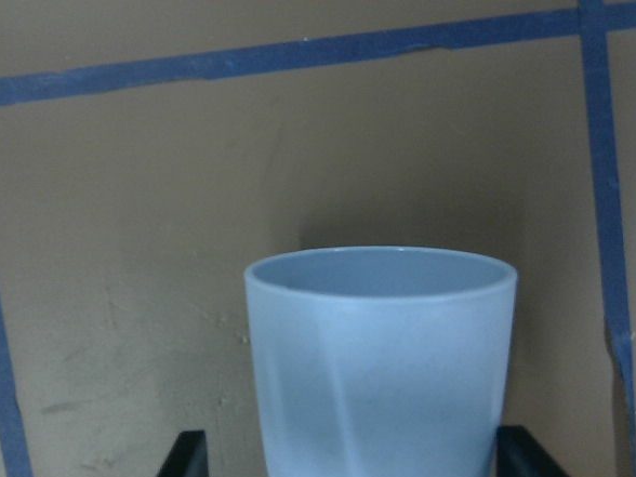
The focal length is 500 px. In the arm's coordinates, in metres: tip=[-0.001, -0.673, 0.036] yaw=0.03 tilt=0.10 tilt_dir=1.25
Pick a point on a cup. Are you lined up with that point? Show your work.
Cup: at (380, 343)
Where the gripper would land: (348, 440)
Error right in the image ≈ 0.005 m
Error up in the image ≈ 0.038 m
Image right, in the arm's axes = (cos(yaw), sin(yaw)) = (cos(0.03), sin(0.03)) = (1.000, 0.030)
Image up, in the arm's axes = (-sin(yaw), cos(yaw)) = (-0.030, 1.000)
Move = error right × image right + error up × image up = 0.005 × (1.000, 0.030) + 0.038 × (-0.030, 1.000) = (0.004, 0.038) m
New position = tip + move = (-0.001, -0.673) + (0.004, 0.038) = (0.003, -0.635) m
Distance to move = √(0.004² + 0.038²) = 0.038 m
Lined up (within 0.02 m)? 0.038 ≥ 0.02, so no
